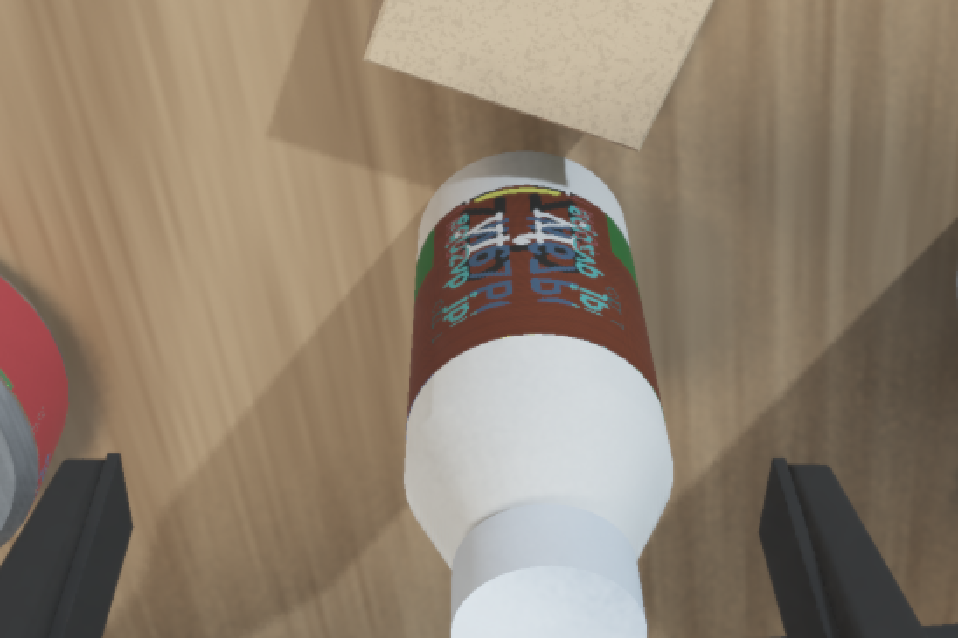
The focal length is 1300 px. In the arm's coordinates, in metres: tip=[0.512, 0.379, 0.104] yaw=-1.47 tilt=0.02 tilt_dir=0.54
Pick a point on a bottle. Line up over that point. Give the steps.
Bottle: pixel (534, 413)
Where the gripper would land: (455, 24)
Offset right in the image: about 0.014 m
Offset up in the image: about -0.044 m
Image right, in the arm's axes = (cos(yaw), sin(yaw)) = (cos(-1.47), sin(-1.47)) = (0.101, -0.995)
Image up, in the arm's axes = (-sin(yaw), cos(yaw)) = (0.995, 0.101)
Move = offset right * image right + offset up * image up = 0.014 * (0.101, -0.995) + (-0.044) * (0.995, 0.101) = (-0.042, -0.018) m
New position = tip + move = (0.512, 0.379) + (-0.042, -0.018) = (0.470, 0.361) m
Distance to move = sqrt((-0.042)^2 + (-0.018)^2) = 0.046 m
Lined up before the move (within 0.02 m)? 0.046 >= 0.02, so no
